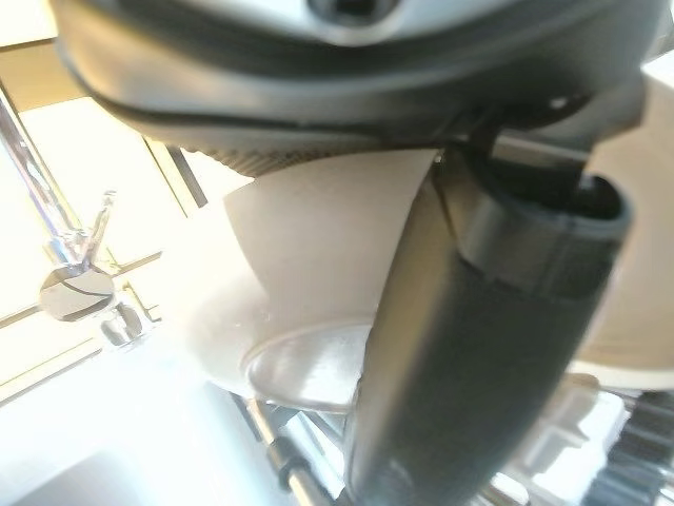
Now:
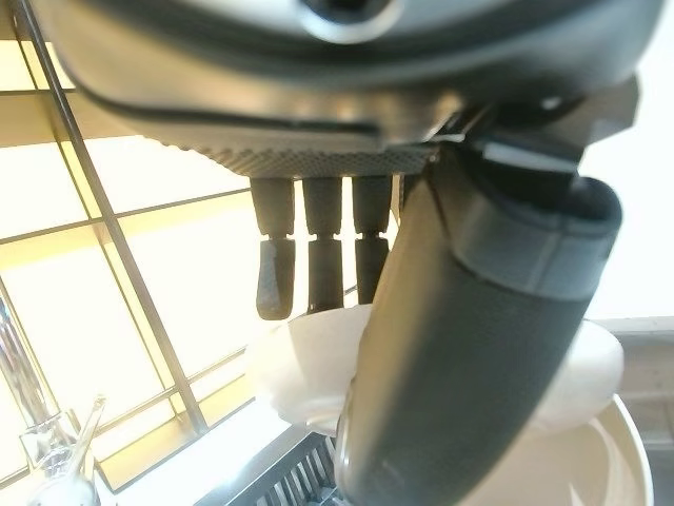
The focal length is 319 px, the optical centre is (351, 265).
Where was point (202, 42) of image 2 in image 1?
on the gripper
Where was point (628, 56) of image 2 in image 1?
on the gripper
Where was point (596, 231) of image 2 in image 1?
on the gripper
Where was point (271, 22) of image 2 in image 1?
on the gripper
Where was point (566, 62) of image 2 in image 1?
on the gripper
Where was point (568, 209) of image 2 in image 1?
on the gripper
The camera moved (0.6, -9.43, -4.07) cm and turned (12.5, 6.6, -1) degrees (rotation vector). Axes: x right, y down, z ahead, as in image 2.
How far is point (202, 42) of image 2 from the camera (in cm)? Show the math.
Match in image 1: it moves with the camera, so can't triangulate
Estimated depth ≈ 4.1 cm
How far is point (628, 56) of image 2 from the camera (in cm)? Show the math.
Match in image 1: it moves with the camera, so can't triangulate
Estimated depth ≈ 4.3 cm
